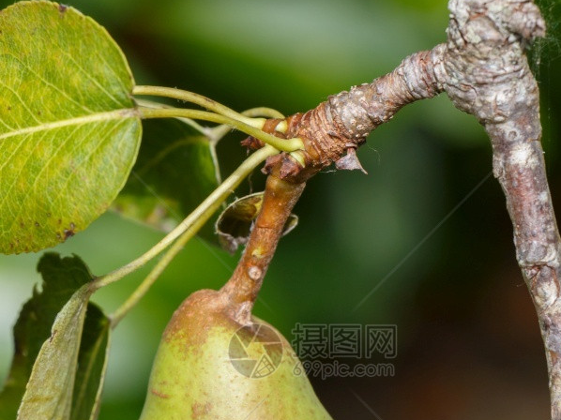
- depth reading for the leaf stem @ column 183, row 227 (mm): 294
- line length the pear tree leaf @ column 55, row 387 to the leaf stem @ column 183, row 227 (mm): 43
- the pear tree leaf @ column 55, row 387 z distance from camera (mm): 300
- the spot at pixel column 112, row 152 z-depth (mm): 291
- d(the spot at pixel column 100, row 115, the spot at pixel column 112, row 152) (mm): 8
